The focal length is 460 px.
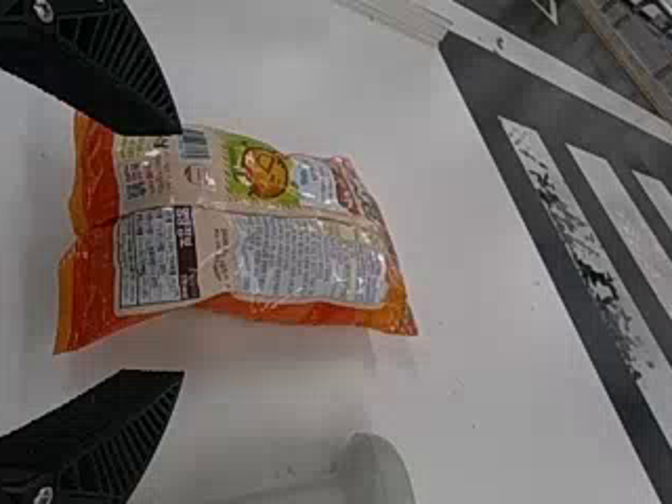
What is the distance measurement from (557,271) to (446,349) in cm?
197.6

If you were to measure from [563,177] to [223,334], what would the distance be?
2953 millimetres

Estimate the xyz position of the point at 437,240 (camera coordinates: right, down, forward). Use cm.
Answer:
(10.5, -1.2, 46.9)

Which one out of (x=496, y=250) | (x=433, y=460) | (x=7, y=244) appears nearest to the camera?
(x=7, y=244)

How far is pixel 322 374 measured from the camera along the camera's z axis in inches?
12.43

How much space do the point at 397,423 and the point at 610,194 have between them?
131.10 inches

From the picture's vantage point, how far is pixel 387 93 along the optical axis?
23.22 inches

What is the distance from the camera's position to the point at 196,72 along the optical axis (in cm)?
42.5

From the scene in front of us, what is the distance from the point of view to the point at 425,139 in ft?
1.89

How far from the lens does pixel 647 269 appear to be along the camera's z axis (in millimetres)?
2694

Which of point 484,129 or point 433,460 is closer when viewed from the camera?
point 433,460

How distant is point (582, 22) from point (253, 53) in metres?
7.37

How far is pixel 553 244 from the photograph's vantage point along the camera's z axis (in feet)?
7.35

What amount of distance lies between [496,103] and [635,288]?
4.466ft

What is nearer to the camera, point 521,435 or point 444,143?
point 521,435

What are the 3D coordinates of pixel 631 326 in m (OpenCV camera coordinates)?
(1.460, 0.369, 2.211)

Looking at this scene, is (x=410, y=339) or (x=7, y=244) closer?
(x=7, y=244)

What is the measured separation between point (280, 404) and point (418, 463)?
11.0 cm

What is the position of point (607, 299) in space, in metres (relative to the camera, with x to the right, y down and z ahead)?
(1.356, 0.236, 2.233)

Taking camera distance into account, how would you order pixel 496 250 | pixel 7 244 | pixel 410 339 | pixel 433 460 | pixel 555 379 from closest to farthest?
pixel 7 244, pixel 433 460, pixel 410 339, pixel 555 379, pixel 496 250

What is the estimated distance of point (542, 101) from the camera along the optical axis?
3.36 m

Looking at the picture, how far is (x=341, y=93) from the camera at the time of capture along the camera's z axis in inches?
20.96

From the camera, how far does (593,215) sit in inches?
106.47
